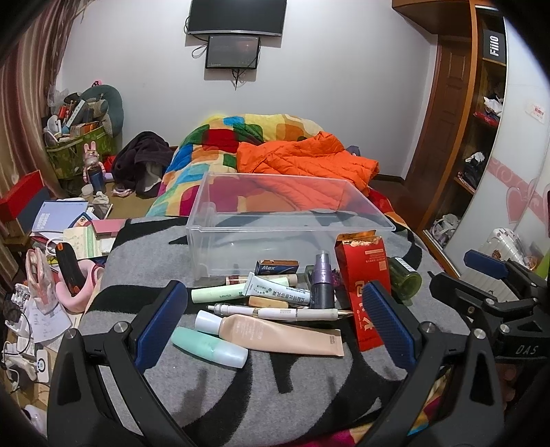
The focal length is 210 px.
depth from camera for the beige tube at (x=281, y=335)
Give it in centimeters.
Roughly 17.9 centimeters
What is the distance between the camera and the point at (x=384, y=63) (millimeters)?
Roughly 1417 millimeters
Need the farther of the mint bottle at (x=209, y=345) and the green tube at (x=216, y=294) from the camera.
The green tube
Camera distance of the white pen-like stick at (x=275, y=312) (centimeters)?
Roughly 18.8 centimeters
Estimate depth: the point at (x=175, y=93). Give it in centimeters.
Roughly 135.2 centimeters
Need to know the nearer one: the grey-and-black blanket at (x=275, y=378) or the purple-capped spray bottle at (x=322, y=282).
The grey-and-black blanket
